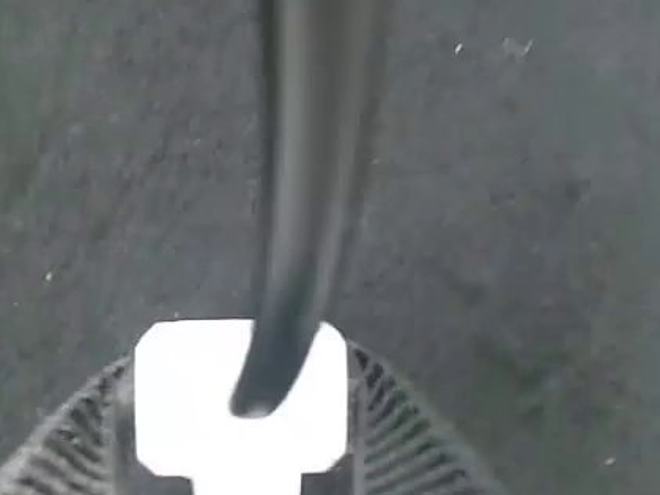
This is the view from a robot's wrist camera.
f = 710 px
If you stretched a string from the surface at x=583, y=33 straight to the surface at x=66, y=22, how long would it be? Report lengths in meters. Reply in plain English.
I'd say 0.126 metres.
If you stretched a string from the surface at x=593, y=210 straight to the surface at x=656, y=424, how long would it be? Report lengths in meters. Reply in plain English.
I'd say 0.055 metres.
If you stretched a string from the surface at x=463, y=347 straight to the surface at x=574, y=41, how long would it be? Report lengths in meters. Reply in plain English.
I'd say 0.083 metres.
